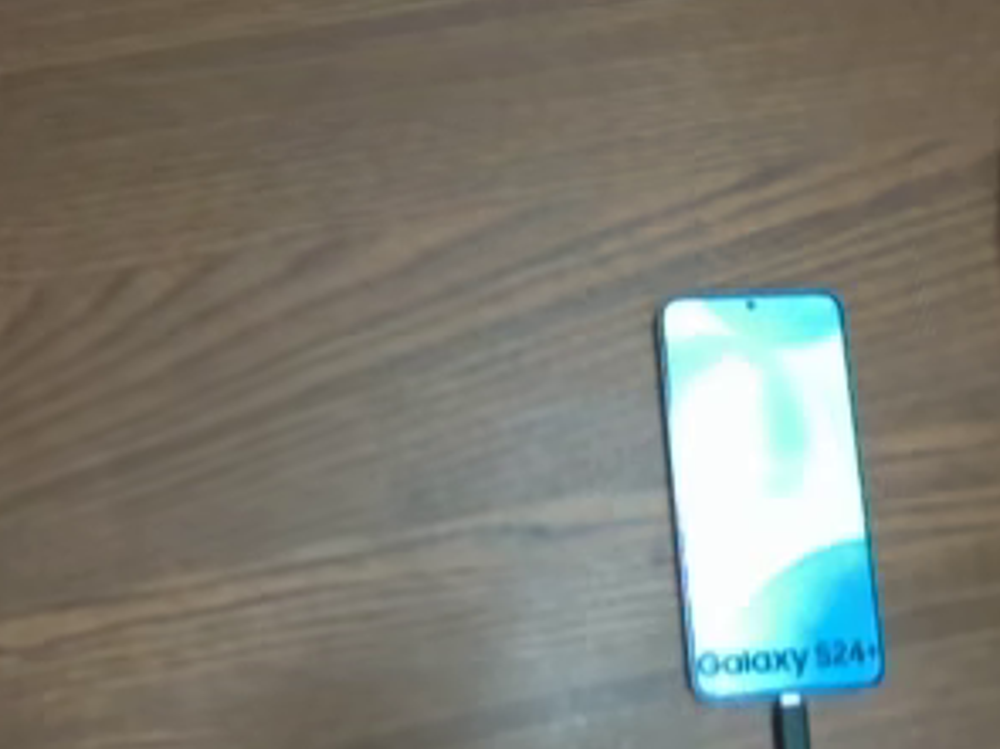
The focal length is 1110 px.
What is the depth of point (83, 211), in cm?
42.2
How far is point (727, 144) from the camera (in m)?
0.457
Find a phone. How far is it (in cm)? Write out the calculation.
Pixel: (757, 357)
Edge pixels: (749, 294), (789, 692)
Span in pixels = sqrt((789 - 749)^2 + (692 - 294)^2) = 400 px
Actual span: about 15.6 cm
Depth = focal length * actual span / span in pixels = 1110 * 15.6 / 400 = 43.3 cm
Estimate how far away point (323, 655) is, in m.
0.405
